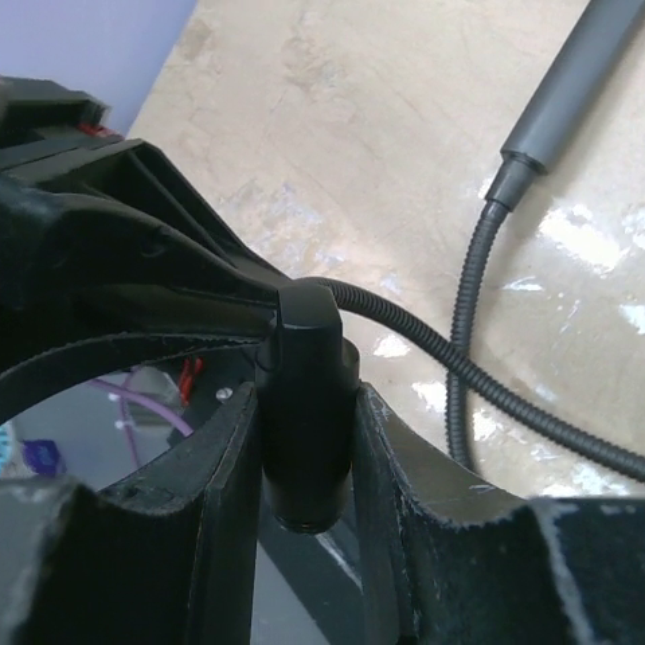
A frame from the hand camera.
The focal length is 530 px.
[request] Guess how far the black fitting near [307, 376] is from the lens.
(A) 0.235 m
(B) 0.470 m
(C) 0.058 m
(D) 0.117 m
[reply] D
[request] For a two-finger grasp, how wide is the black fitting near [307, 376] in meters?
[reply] 0.022 m
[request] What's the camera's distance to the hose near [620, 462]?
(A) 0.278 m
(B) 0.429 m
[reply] A
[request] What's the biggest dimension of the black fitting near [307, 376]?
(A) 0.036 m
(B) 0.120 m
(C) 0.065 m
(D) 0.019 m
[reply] C
